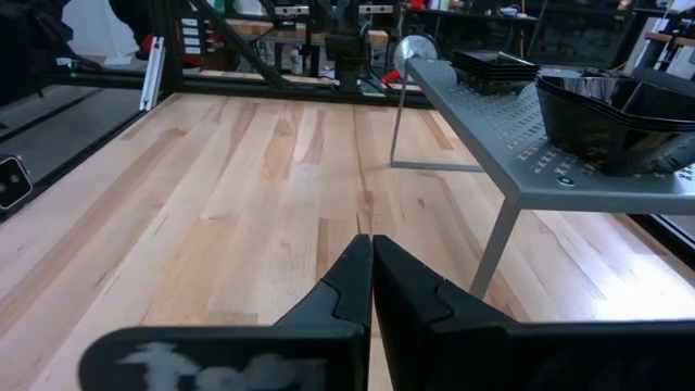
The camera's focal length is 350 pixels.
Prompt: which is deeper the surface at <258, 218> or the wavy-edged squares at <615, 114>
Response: The surface at <258, 218>.

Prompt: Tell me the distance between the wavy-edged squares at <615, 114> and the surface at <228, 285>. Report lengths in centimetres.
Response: Roughly 29.8 cm.

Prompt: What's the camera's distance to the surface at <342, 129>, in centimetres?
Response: Roughly 63.4 cm.

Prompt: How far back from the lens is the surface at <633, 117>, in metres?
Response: Roughly 0.172 m.

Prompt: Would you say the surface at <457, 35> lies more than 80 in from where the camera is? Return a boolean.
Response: True

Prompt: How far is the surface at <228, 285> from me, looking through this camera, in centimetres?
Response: Roughly 30.7 cm.

